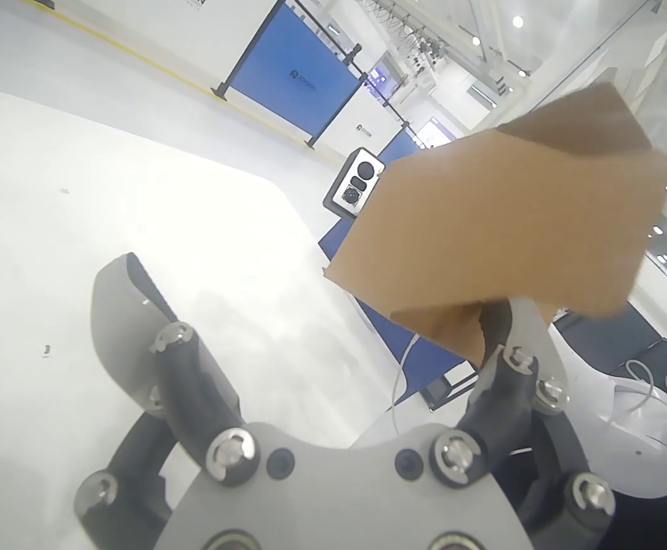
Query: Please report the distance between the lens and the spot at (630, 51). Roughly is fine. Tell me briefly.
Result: Roughly 3.8m.
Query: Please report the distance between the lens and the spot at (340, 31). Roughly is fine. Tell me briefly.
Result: Roughly 5.0m.
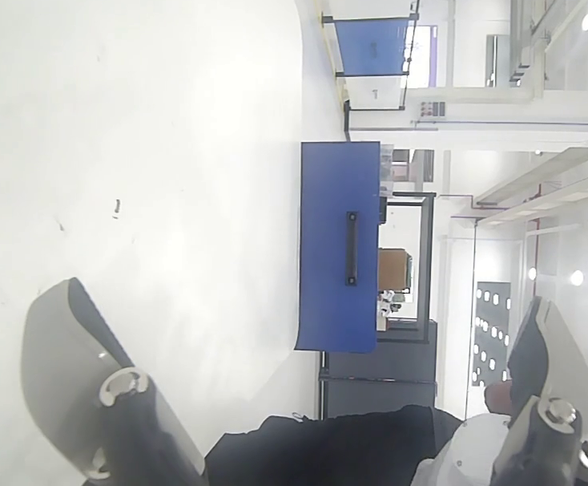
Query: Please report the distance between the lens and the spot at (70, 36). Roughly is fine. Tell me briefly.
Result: Roughly 0.2m.
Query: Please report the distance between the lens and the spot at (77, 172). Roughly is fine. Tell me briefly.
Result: Roughly 0.2m.
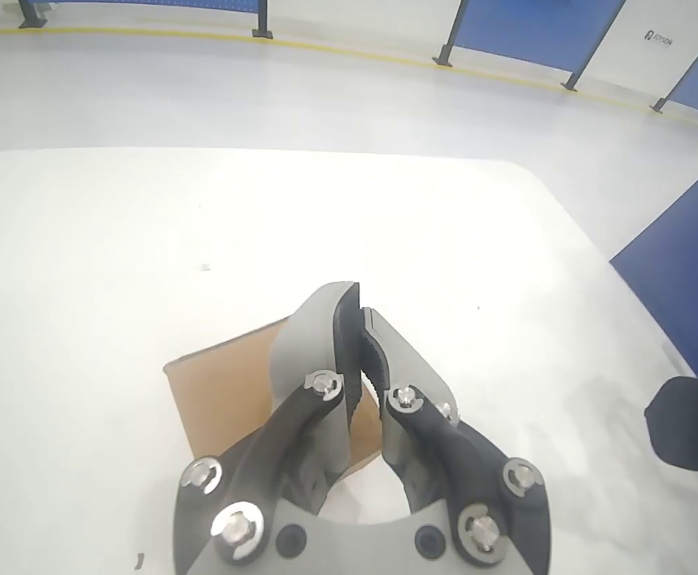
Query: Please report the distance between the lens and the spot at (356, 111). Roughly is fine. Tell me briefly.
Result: Roughly 2.1m.
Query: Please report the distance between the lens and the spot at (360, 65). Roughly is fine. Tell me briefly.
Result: Roughly 2.6m.
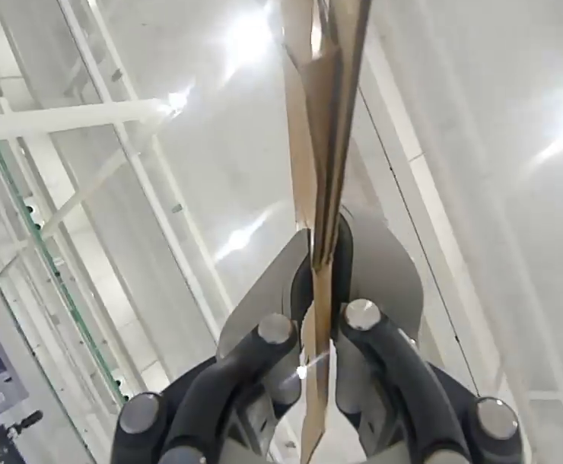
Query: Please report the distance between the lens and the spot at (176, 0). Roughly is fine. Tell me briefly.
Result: Roughly 4.5m.
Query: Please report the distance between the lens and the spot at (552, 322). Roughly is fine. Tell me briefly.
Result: Roughly 4.1m.
